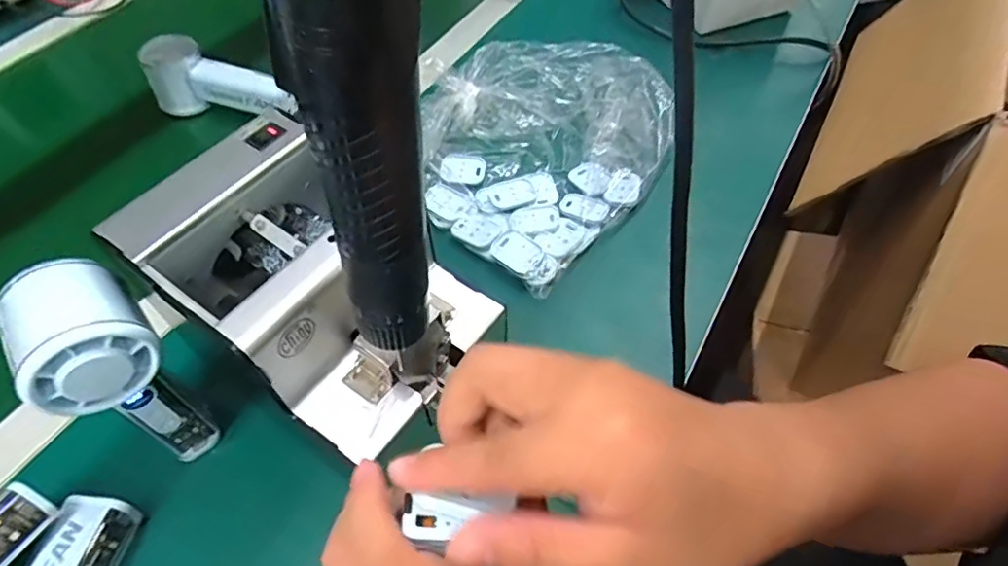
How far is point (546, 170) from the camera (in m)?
0.497
